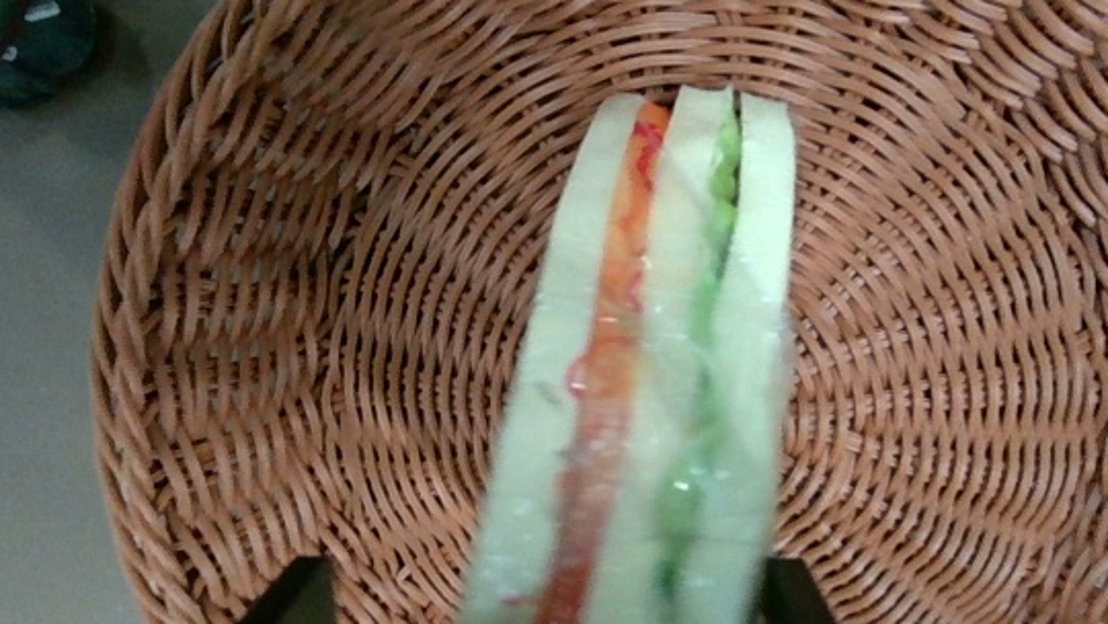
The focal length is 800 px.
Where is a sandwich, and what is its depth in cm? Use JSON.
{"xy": [641, 497], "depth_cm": 16.3}
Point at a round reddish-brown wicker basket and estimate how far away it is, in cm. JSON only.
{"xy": [325, 228], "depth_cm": 21.8}
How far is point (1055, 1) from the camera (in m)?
0.180
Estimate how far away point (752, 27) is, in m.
0.206
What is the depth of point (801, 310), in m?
0.222
